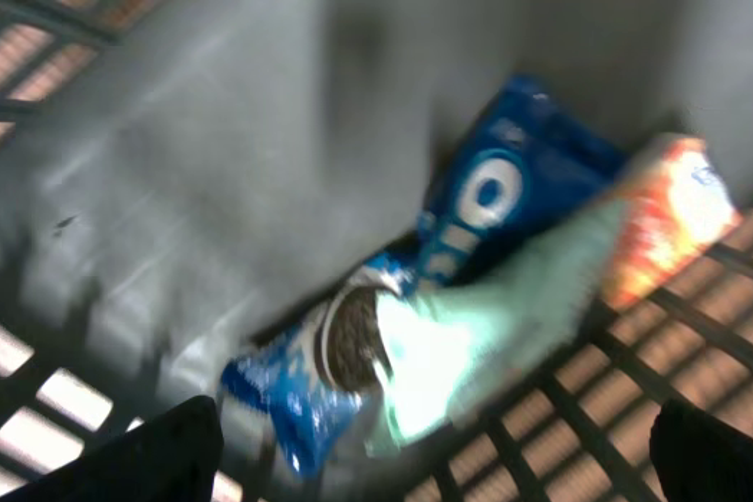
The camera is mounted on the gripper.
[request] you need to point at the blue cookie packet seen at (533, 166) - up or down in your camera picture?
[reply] up
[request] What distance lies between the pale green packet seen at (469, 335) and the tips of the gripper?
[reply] 0.090 m
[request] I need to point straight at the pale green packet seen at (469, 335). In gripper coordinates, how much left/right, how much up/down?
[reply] 0.015 m right, 0.036 m down
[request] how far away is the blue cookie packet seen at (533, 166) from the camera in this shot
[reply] 0.199 m
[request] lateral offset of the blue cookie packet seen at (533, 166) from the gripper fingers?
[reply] 0.043 m right
